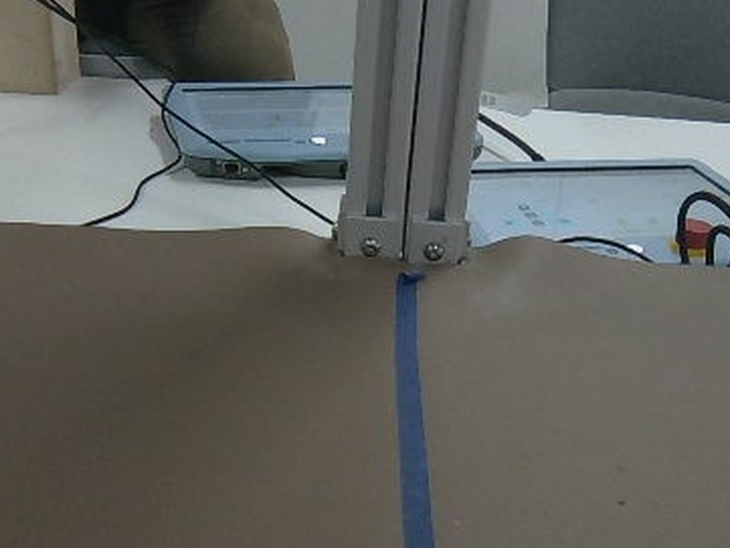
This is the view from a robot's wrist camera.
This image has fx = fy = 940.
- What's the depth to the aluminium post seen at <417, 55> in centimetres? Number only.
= 45.5
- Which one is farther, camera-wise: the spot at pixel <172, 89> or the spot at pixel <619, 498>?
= spot at pixel <172, 89>
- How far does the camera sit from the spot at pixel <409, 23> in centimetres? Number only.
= 44.9
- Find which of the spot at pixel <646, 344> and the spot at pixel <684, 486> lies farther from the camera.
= spot at pixel <646, 344>
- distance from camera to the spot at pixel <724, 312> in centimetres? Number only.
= 47.4
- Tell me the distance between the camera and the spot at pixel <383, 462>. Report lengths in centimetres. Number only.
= 34.6
